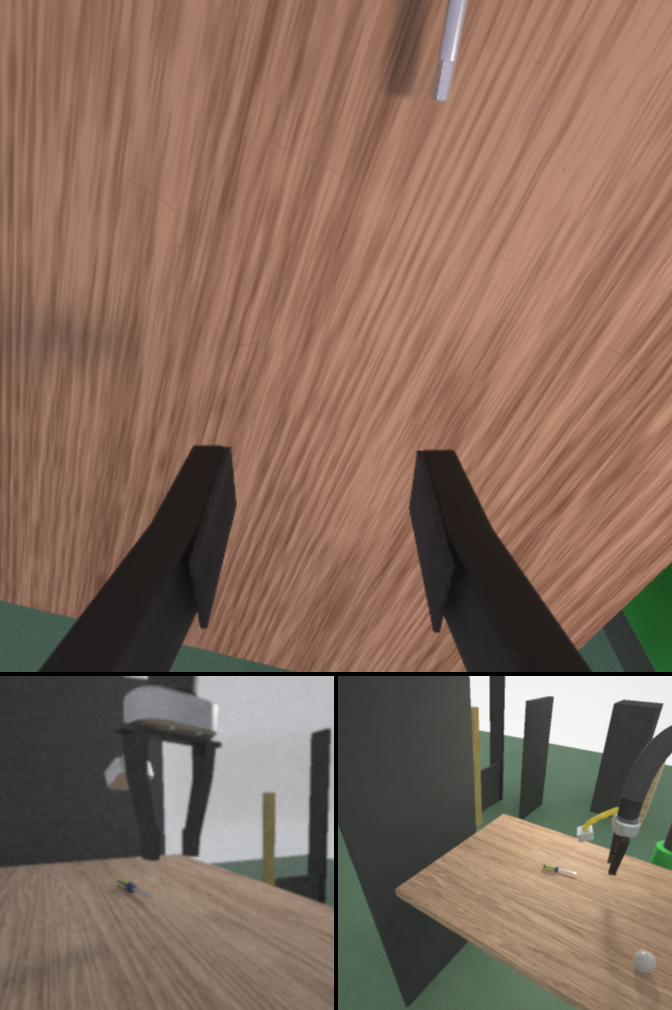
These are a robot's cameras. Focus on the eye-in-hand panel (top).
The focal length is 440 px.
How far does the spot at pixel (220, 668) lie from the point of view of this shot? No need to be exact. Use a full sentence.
The z-distance from the camera to the spot at pixel (220, 668) is 188 cm.

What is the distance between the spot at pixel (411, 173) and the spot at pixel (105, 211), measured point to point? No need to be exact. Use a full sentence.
As the crow flies, the spot at pixel (411, 173) to the spot at pixel (105, 211) is 11 cm.

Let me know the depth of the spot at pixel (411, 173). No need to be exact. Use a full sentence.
In camera coordinates, the spot at pixel (411, 173) has a depth of 15 cm.

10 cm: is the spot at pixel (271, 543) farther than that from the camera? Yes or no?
yes

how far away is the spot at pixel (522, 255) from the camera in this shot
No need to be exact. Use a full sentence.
The depth of the spot at pixel (522, 255) is 16 cm.

